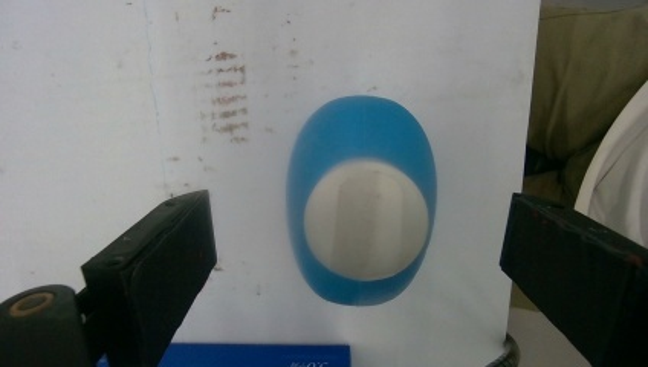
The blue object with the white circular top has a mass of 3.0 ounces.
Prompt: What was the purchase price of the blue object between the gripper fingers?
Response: The photograph does not reveal its price.

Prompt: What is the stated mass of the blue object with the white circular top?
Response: 3.0 ounces.

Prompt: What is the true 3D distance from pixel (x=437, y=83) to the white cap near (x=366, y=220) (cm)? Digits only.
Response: 21.0

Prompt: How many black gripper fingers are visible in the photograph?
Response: Two gripper fingers.

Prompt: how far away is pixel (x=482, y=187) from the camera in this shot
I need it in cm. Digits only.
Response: 26.6

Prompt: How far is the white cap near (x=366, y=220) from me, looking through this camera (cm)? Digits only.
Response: 7.9

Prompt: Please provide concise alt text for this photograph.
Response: A robot gripper is positioned above a blue object with a pale circular top on a white, marked surface.

